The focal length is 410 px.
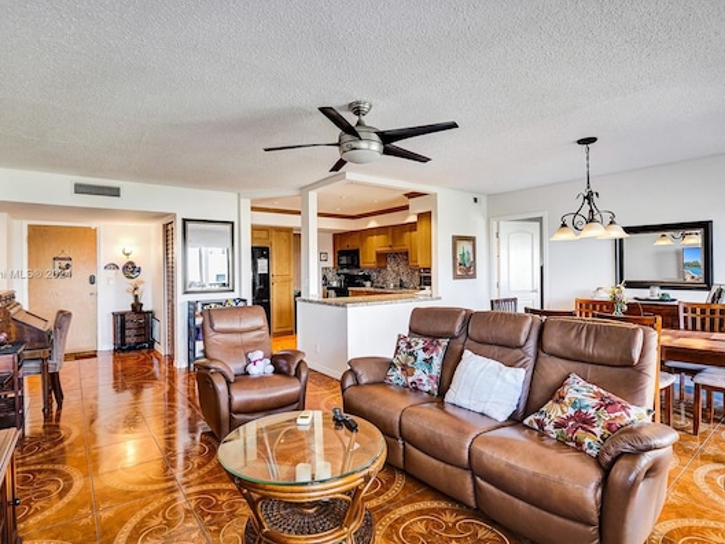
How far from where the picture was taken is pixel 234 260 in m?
5.76

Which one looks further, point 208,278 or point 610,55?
point 208,278

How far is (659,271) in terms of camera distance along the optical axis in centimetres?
496

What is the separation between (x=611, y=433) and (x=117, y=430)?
11.5 feet

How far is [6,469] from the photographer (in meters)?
1.54

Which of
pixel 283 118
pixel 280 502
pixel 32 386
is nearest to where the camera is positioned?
pixel 280 502

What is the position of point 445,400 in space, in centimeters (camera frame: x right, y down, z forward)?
(54, 84, 270)

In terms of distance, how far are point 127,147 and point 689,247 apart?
593 cm

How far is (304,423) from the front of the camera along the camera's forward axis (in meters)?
2.26

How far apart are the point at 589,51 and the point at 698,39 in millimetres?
507

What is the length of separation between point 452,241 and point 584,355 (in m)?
3.83

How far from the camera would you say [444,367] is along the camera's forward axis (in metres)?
3.00

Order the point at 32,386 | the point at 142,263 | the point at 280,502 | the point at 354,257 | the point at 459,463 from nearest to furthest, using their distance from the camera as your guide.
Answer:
the point at 280,502
the point at 459,463
the point at 32,386
the point at 142,263
the point at 354,257

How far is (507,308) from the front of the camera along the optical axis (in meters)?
4.91

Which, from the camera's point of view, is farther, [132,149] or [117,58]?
[132,149]

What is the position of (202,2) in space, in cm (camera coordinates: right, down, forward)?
(-70, -117, 172)

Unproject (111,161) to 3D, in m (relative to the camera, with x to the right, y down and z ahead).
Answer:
(-2.57, -1.13, 3.99)

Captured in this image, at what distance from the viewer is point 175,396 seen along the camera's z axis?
166 inches

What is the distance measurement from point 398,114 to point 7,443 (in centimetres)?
300

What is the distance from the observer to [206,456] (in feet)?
9.34

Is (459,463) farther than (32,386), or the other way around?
(32,386)

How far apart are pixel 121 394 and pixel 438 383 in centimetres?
344

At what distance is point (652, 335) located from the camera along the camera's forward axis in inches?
90.5
